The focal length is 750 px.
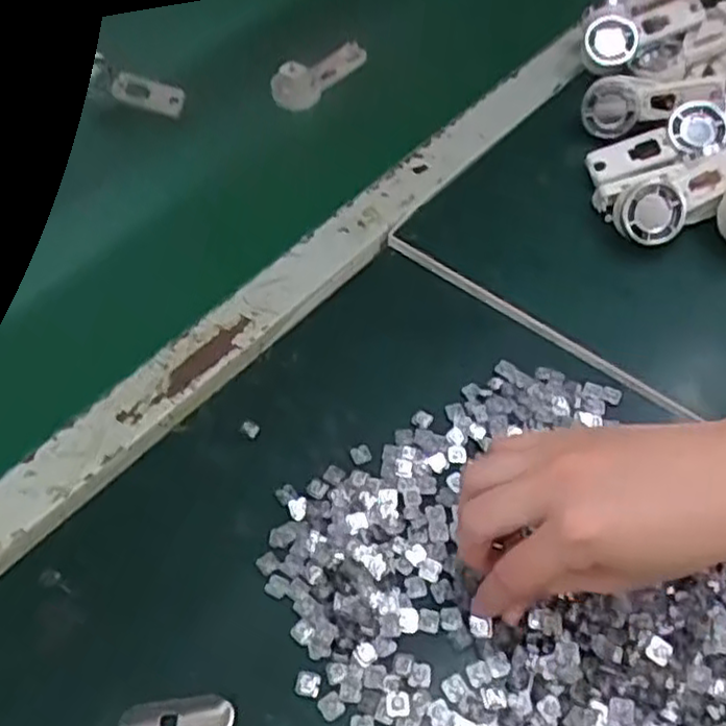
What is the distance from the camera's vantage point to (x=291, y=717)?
336 millimetres

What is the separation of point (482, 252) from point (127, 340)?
45.1 cm

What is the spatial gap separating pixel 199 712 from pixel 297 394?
0.18 meters

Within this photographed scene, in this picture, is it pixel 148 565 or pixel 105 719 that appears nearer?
pixel 105 719

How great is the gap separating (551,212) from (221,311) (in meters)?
0.23

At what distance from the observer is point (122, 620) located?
363 millimetres

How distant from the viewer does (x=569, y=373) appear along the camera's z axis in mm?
430

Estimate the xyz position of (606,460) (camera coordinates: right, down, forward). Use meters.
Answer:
(0.097, 0.039, 0.296)

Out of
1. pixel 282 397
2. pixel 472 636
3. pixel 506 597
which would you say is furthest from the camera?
pixel 282 397

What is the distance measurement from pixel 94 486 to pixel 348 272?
0.673 ft

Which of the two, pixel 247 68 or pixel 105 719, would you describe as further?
pixel 247 68

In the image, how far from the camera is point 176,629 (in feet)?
1.18

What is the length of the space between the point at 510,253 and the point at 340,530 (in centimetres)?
22.7

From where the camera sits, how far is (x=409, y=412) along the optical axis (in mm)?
425

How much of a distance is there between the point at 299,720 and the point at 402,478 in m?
0.13

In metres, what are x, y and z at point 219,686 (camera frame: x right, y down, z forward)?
(-0.066, 0.149, 0.345)

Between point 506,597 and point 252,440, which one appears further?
point 252,440

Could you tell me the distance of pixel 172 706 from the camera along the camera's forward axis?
339 millimetres

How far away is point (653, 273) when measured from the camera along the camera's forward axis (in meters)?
0.48

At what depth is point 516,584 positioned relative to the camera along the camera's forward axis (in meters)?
0.31

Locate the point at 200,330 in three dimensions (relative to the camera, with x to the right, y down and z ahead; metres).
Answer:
(-0.101, -0.020, 0.466)

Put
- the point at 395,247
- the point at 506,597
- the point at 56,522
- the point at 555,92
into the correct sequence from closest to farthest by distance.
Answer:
the point at 506,597 < the point at 56,522 < the point at 395,247 < the point at 555,92

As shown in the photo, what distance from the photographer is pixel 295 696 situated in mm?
340
